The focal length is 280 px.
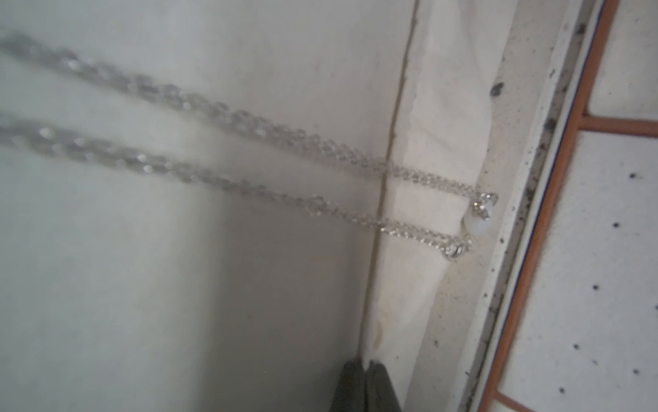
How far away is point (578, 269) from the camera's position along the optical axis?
7.3cm

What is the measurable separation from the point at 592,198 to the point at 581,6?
53 millimetres

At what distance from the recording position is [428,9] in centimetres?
7.3

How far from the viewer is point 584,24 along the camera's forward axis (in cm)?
7.4

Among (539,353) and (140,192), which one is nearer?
(140,192)

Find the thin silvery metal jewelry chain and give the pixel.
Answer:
(250, 121)

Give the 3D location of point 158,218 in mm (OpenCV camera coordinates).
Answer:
(-32, 2, 55)

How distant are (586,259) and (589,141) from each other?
1.26 inches

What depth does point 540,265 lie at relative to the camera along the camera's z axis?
0.078 meters

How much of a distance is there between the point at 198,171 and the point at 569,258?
0.328 ft

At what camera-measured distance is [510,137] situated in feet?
0.277

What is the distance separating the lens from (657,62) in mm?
66

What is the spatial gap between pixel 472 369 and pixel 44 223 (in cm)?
11.1

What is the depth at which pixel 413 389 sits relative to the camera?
0.099 m

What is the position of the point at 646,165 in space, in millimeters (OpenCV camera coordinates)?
(84, -10, 65)

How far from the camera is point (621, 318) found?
0.068 meters

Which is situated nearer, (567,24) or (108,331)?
(108,331)
